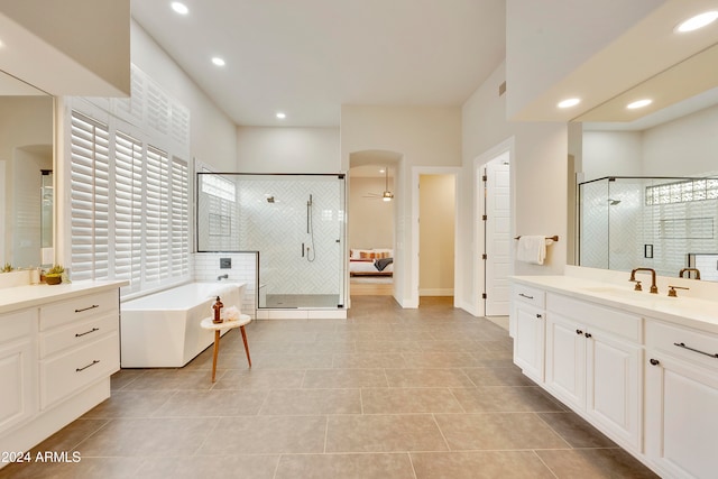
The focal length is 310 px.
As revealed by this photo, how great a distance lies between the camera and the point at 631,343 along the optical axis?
5.08 ft

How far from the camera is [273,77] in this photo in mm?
4168

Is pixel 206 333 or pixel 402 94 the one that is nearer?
pixel 206 333

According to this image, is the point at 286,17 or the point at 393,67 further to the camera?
the point at 393,67

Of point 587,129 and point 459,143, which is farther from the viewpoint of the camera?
point 459,143

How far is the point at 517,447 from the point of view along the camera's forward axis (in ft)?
5.72

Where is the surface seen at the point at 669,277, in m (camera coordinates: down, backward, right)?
(0.24, -1.92, 1.91)

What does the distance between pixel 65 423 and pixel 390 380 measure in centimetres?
216

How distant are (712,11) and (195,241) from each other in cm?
500

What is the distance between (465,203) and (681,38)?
11.2 feet

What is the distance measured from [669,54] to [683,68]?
166 mm

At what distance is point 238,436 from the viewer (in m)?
1.82

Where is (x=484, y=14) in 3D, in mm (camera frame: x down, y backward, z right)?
(-2139, -2953, 1187)

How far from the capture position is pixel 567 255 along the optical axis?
283 cm

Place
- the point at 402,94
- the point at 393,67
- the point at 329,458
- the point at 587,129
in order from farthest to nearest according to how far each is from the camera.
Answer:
1. the point at 402,94
2. the point at 393,67
3. the point at 587,129
4. the point at 329,458

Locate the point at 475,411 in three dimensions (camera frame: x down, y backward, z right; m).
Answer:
(1.16, -2.10, 0.78)

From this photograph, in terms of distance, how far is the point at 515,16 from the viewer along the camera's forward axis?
2484 mm

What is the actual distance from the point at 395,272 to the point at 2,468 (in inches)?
189

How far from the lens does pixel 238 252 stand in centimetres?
442

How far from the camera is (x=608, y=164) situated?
2.33 m

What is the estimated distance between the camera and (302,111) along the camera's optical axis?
5.27 m

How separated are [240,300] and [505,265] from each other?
12.4 ft

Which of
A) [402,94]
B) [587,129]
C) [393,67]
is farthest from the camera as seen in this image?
[402,94]
